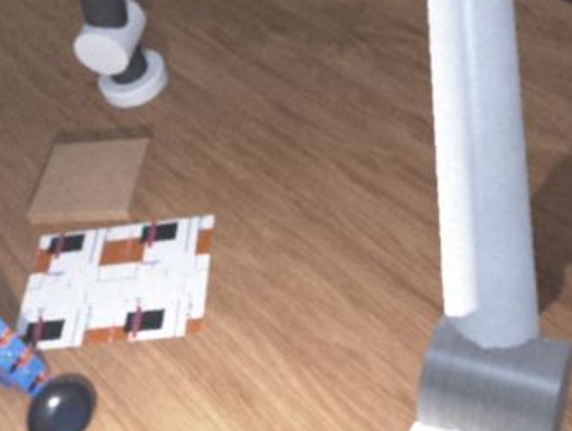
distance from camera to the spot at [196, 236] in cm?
about 130 centimeters
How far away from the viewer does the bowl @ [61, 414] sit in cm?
about 116 centimeters
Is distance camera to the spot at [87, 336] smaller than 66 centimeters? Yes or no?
no
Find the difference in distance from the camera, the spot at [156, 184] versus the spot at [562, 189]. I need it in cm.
about 20 centimeters
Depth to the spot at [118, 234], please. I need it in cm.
about 135 centimeters
